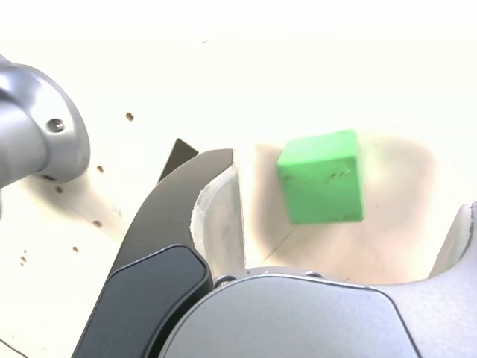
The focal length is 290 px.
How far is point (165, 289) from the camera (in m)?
0.06
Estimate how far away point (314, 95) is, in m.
0.17
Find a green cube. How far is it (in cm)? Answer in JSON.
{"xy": [318, 167], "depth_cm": 14.7}
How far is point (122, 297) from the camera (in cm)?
6.4
